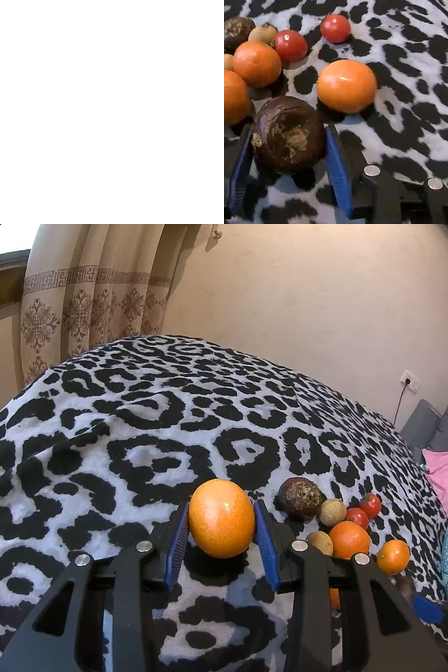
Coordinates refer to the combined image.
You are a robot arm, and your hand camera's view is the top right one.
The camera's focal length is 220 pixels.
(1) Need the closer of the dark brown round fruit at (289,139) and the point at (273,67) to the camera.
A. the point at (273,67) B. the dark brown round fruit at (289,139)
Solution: B
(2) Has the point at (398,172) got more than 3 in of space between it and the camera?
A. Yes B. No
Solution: A
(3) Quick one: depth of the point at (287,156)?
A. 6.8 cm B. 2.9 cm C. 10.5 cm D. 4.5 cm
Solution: C
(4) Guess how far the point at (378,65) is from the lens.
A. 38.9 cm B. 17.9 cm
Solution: B
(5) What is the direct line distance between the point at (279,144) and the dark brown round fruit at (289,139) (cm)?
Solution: 0.6 cm
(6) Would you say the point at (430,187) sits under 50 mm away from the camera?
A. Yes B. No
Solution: B
